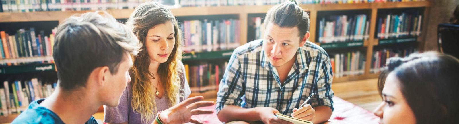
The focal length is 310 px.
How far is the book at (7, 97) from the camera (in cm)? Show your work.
Opposite edges: (6, 81), (8, 114)
Real size ≈ 25.8 cm
Size in pixels = √((8 - 6)² + (114 - 81)²) = 33 px
Distance from the camera = focal length × real size / size in pixels = 310 × 25.8 / 33 = 242.4 cm
